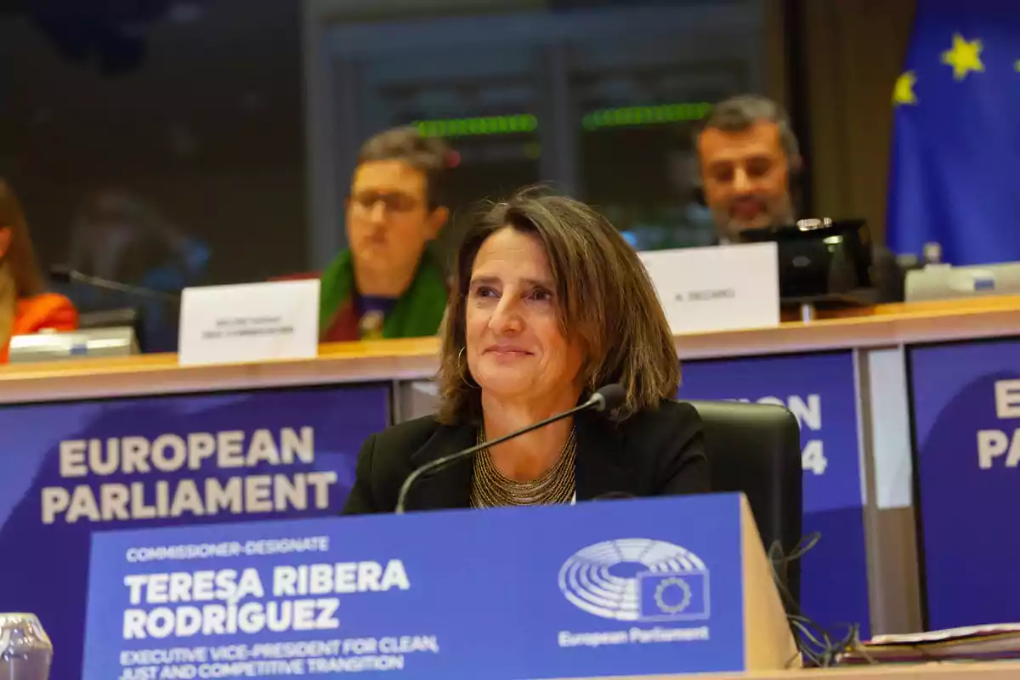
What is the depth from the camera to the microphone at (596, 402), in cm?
332.5
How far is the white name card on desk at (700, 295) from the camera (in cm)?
589.3
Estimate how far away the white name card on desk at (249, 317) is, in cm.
618.6
